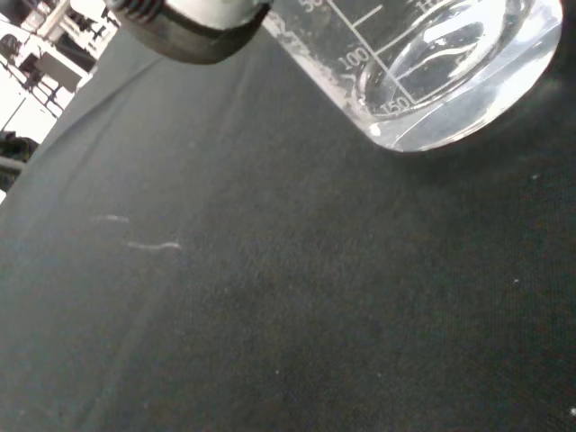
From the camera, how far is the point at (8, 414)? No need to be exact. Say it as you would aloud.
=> Twenty-six centimetres
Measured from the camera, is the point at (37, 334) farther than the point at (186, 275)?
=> Yes
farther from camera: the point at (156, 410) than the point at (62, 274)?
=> No
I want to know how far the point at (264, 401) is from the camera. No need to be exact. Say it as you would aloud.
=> Fourteen centimetres
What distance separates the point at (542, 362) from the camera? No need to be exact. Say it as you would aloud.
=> Ten centimetres
